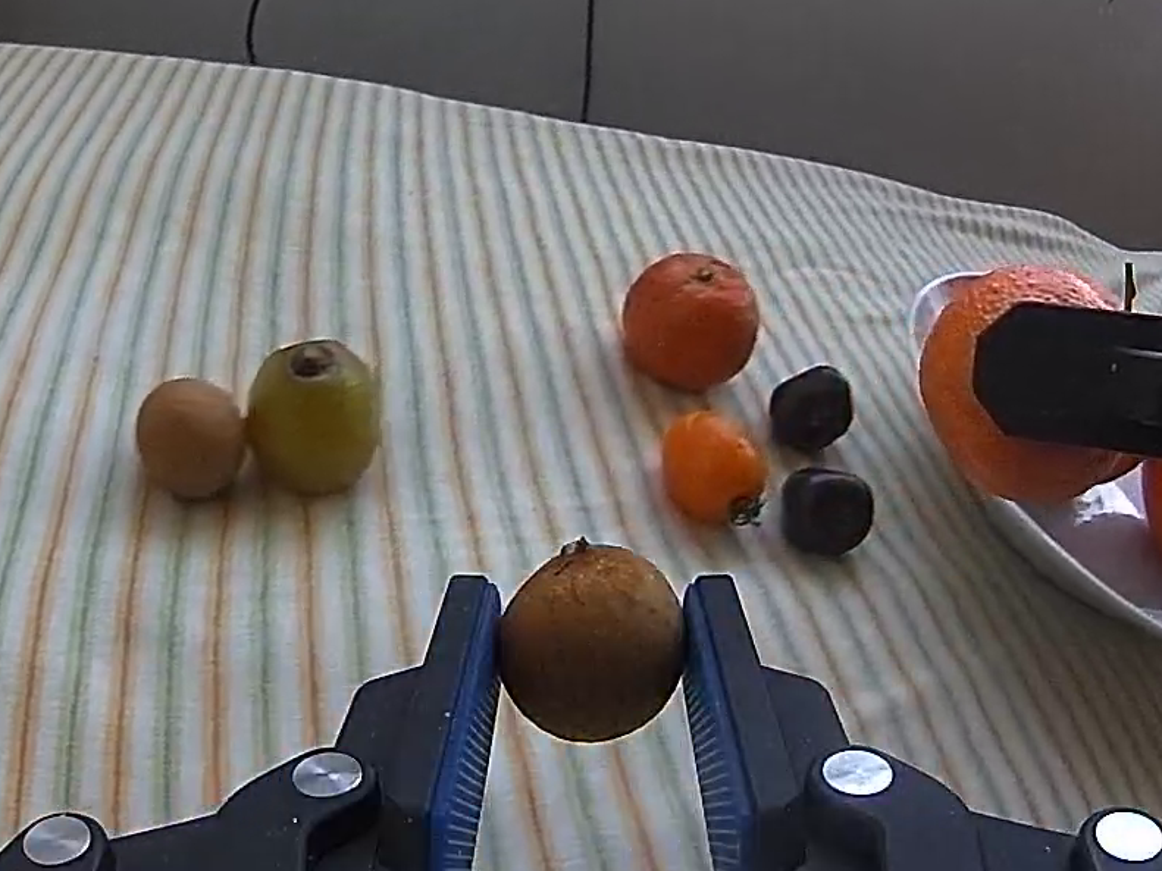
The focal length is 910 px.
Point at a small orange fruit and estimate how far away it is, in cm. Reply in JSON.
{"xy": [686, 326], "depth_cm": 24.8}
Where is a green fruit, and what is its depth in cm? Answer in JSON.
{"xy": [312, 392], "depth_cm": 18.6}
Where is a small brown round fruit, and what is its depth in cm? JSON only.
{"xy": [589, 644], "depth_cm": 10.9}
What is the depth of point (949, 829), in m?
0.069
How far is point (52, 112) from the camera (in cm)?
28.0
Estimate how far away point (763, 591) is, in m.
0.208
